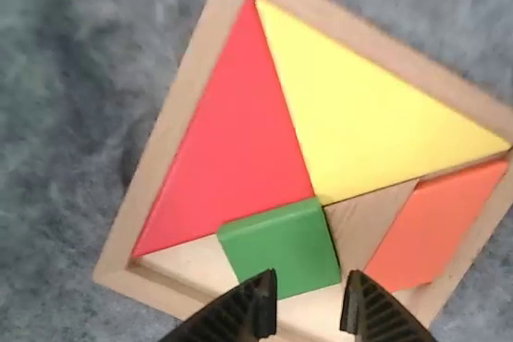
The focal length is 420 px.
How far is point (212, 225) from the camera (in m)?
0.150
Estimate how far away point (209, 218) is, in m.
0.149
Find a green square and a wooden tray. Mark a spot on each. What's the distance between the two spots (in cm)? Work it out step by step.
Green square: pixel (277, 250), depth ≈ 14.8 cm
Wooden tray: pixel (159, 151), depth ≈ 14.2 cm
Gap across the image ≈ 5.2 cm
Depth gap = 14.8 − 14.2 = 0.6 cm
Straight-line distance = √(gap across the image² + depth gap²) = √(5.2² + 0.6²) = 5.2 cm
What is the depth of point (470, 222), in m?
0.150
